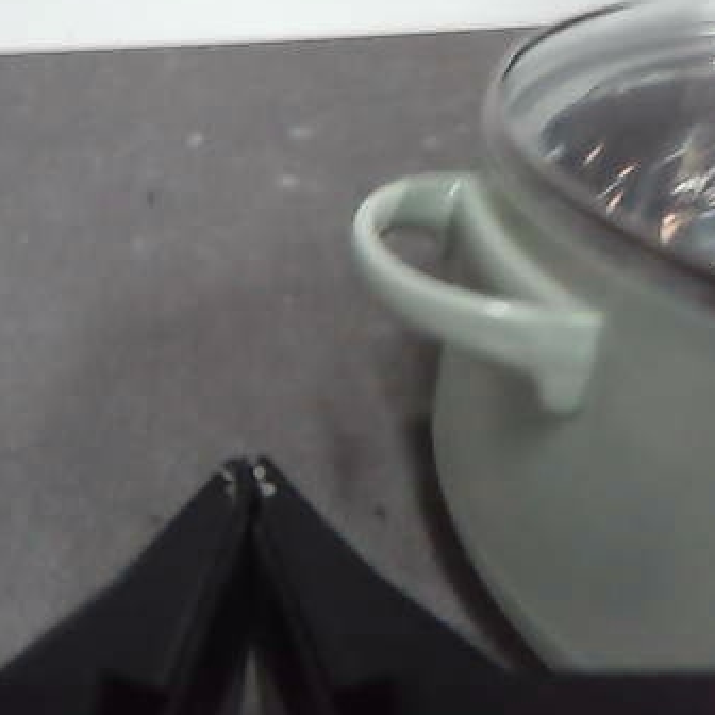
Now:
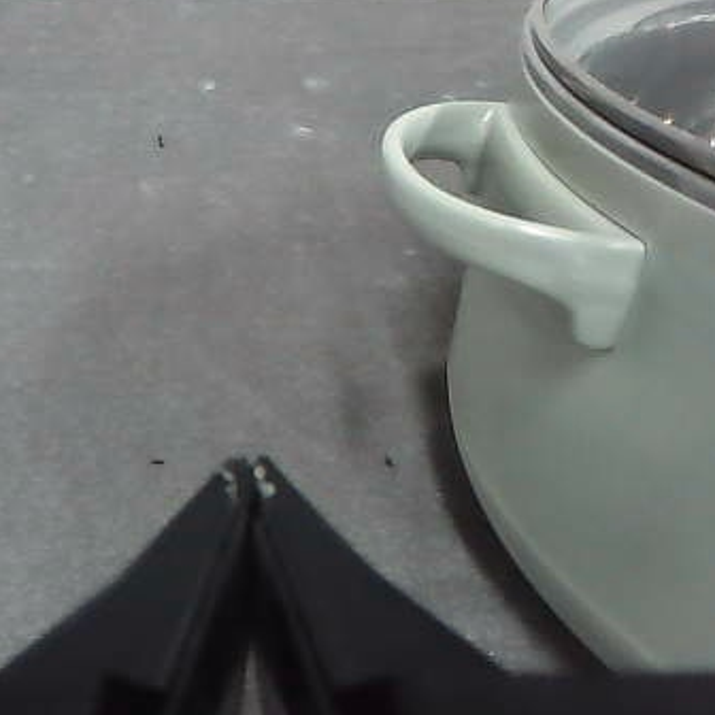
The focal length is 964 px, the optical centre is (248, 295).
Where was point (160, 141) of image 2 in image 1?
[150, 197]
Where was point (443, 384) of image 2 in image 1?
[429, 434]
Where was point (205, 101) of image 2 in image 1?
[193, 155]
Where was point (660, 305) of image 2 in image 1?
[617, 371]
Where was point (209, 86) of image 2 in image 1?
[197, 139]
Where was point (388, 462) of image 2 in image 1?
[379, 513]
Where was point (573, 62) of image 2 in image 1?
[533, 137]
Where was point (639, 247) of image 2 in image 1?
[596, 320]
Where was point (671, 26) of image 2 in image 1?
[630, 88]
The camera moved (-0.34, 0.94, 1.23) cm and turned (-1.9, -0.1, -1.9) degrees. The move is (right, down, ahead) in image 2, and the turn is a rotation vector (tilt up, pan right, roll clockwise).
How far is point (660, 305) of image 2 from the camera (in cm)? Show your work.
In image 1: (617, 371)
Lens distortion: small
Without the rotation = (617, 371) rotated by (1.9, 0.1, 1.9) degrees = (616, 351)
Disparity in y = 351 - 305 = 46 px
Pixels from centre = 351 - 295 = 56 px
Depth = (focal length * move down - pixels from centre * move ahead) / disparity = (964 * 0.94 - 56 * 1.23) / 46 = (906.16 - 68.88) / 46 = 837.28 / 46 = 18.2 cm
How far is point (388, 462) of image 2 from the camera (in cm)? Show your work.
In image 1: (379, 513)
Lens distortion: small
Without the rotation = (379, 513) rotated by (1.9, 0.1, 1.9) degrees = (373, 484)
Disparity in y = 484 - 462 = 22 px
Pixels from centre = 484 - 295 = 189 px
Depth = (focal length * move down - pixels from centre * move ahead) / disparity = (964 * 0.94 - 189 * 1.23) / 22 = (906.16 - 232.47) / 22 = 673.69 / 22 = 30.6 cm
